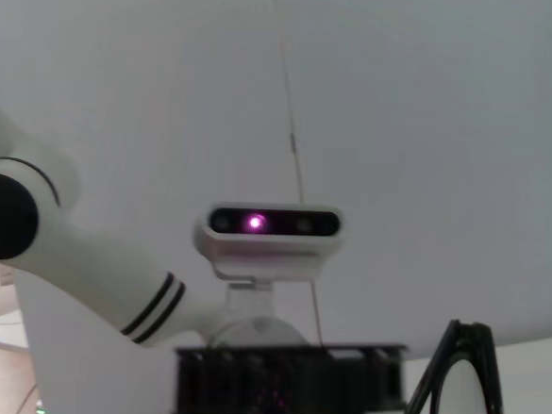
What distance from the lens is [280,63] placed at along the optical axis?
745mm

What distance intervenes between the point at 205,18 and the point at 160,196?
236 millimetres

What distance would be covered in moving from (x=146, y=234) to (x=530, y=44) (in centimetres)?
57.4

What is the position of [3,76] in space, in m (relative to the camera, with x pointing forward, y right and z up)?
(0.722, -0.338, 0.162)

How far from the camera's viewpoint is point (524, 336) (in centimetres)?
84.4

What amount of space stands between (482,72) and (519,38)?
0.07m

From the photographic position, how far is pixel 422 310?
82.7cm

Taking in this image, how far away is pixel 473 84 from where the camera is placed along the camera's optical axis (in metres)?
0.77

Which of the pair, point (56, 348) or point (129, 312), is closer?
point (129, 312)

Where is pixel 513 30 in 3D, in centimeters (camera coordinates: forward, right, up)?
(76.3, 31.6, 23.4)

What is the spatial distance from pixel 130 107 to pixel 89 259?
37.2 cm

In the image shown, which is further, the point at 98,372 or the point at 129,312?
the point at 98,372

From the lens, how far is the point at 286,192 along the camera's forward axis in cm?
77.8

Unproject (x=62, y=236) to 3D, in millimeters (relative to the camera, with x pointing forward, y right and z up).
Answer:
(399, -147, -20)

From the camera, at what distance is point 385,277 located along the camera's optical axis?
0.81 meters

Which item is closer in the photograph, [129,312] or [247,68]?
[129,312]

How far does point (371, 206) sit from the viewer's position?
2.599ft

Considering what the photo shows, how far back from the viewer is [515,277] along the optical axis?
827 mm

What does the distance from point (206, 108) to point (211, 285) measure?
0.792 ft

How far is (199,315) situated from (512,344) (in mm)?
586

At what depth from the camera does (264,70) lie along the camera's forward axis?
74.5 centimetres
